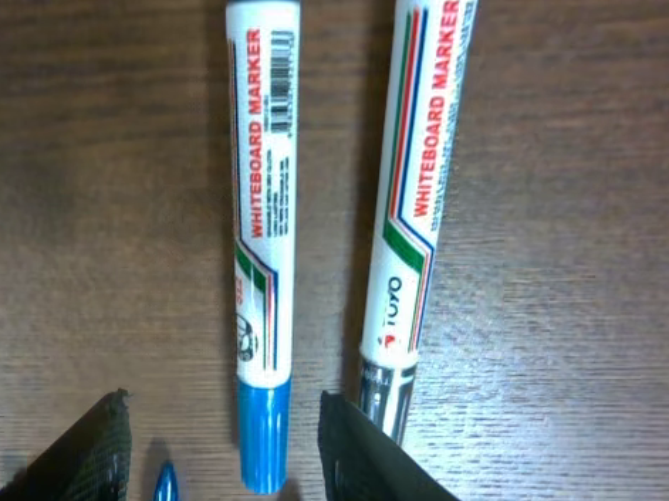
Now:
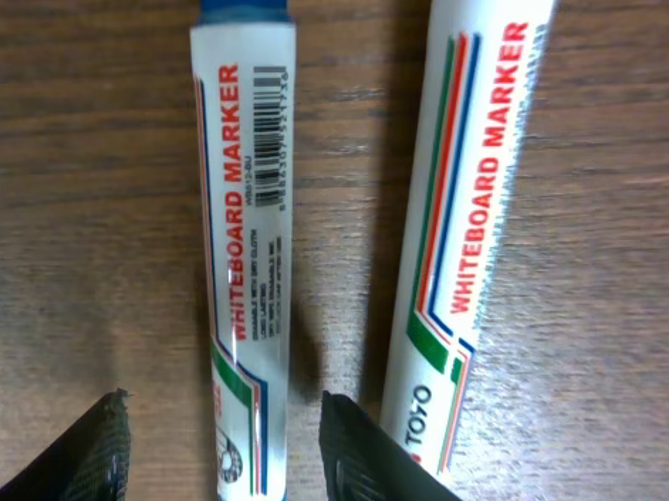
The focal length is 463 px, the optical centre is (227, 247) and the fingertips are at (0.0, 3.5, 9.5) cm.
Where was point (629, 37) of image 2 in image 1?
[544, 14]
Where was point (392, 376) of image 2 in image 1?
[374, 273]
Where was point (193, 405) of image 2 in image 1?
[218, 307]
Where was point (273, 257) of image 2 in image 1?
[283, 172]
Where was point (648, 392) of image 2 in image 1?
[576, 298]
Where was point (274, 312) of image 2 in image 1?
[284, 216]
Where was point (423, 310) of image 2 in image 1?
[394, 215]
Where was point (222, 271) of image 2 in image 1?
[245, 182]
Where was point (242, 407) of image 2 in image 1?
[259, 293]
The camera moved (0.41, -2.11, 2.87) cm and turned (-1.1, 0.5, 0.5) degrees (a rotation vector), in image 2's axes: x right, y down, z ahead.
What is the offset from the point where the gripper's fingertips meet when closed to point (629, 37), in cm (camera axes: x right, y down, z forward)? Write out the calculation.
In image 1: (544, 14)
Lens distortion: small
Corrected for the turn = (544, 14) rotated by (1.1, -0.5, -0.5) degrees = (539, 1)
Disparity in x = 539 − 629 = -90 px
Pixels from centre = 539 − 227 = 312 px
Depth = (focal length × move right − pixels from centre × move ahead) ÷ disparity = (463 × 0.41 − 312 × 2.87) ÷ (-90) = (189.83 − 895.44) ÷ (-90) = -705.61 ÷ (-90) = 7.8 cm
Right of the camera = (x − centre x) × depth ÷ focal length = (629 − 227) × 7.8 ÷ 463 = 6.8 cm
Down from the camera = (y − centre y) × depth ÷ focal length = (37 − 247) × 7.8 ÷ 463 = -3.5 cm
Offset = (right, down, depth) − fingertips = (6.8, -3.5, 7.8) − (0.0, 3.5, 9.5) = (6.8, -7.0, -1.7) cm
Would the fingertips close on that exact spot? no
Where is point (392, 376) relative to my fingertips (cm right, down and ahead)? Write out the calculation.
In image 1: (374, 273)
Lens distortion: small
Corrected for the turn = (374, 273) rotated by (1.1, -0.5, -0.5) degrees = (370, 263)
Disparity in y = 263 − 376 = -113 px
Pixels from centre = 263 − 247 = 16 px
Depth = (focal length × move down − pixels from centre × move ahead) ÷ disparity = (463 × (-2.11) − 16 × 2.87) ÷ (-113) = (-976.93 − 45.92) ÷ (-113) = -1022.85 ÷ (-113) = 9.1 cm
Right of the camera = (x − centre x) × depth ÷ focal length = (392 − 227) × 9.1 ÷ 463 = 3.2 cm
Down from the camera = (y − centre y) × depth ÷ focal length = (376 − 247) × 9.1 ÷ 463 = 2.5 cm
Offset = (right, down, depth) − fingertips = (3.2, 2.5, 9.1) − (0.0, 3.5, 9.5) = (3.2, -1.0, -0.4) cm
Would the fingertips close on that exact spot? maybe
